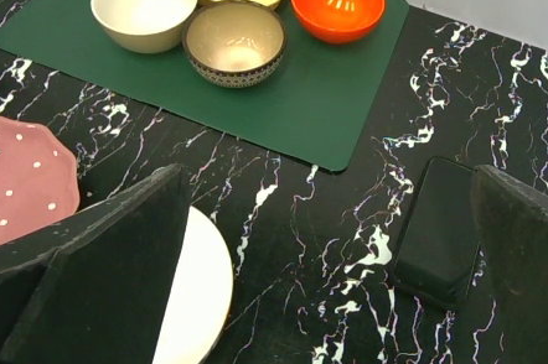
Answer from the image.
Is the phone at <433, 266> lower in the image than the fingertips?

Yes.

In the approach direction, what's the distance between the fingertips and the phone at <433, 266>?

That'd be 3.9 in.

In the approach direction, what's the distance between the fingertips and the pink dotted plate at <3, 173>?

That'd be 6.8 in.

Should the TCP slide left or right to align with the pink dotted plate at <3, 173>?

Confirmed: left.

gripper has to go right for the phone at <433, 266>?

Yes

